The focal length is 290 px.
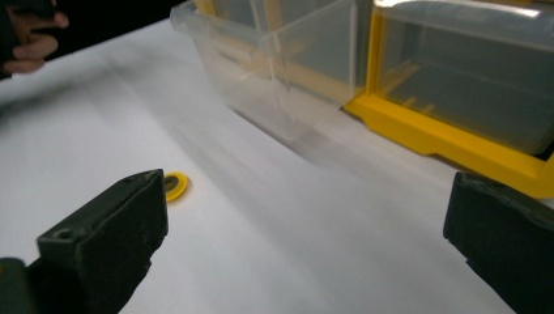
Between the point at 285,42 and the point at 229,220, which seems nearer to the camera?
the point at 285,42

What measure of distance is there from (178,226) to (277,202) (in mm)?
72

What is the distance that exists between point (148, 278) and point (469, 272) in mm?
184

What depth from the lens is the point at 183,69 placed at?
1.249 ft

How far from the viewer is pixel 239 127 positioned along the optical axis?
0.885 feet

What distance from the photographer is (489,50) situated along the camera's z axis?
0.505 feet

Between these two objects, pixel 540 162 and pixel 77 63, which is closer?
pixel 540 162

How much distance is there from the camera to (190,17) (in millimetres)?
198

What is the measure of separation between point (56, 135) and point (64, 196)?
0.113 meters

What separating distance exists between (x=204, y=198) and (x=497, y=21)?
20.4 cm

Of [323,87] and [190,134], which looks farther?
[190,134]

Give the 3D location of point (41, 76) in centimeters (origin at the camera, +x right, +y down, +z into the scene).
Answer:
(-37.5, -12.8, 45.0)

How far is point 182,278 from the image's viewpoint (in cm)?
17.2

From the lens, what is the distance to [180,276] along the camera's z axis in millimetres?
173

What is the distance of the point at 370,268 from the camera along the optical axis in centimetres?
15.8

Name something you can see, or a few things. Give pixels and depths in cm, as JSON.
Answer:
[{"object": "disc", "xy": [174, 185], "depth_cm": 22.2}]

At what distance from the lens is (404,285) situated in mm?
149

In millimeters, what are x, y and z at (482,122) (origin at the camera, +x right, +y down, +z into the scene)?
(129, -22, 177)
